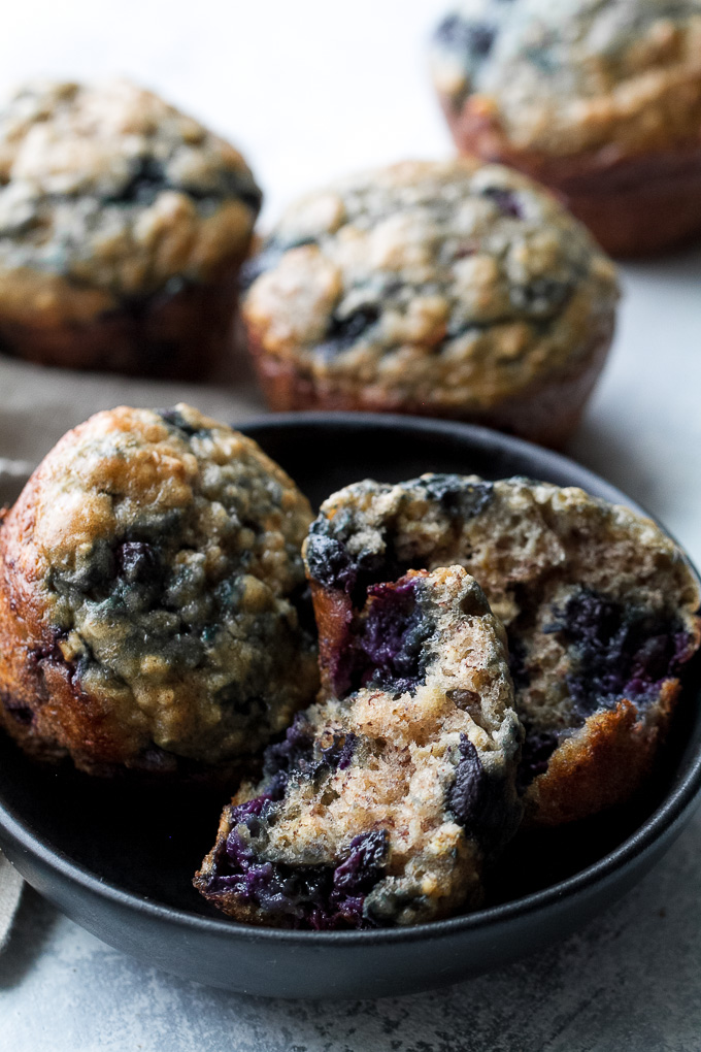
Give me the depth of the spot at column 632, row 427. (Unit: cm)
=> 41.7 cm
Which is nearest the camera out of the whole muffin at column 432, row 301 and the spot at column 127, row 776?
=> The spot at column 127, row 776
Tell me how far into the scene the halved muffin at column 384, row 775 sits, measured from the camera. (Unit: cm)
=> 25.3 cm
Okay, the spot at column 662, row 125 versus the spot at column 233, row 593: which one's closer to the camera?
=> The spot at column 233, row 593
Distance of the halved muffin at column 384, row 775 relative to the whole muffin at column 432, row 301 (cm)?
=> 14.0 cm
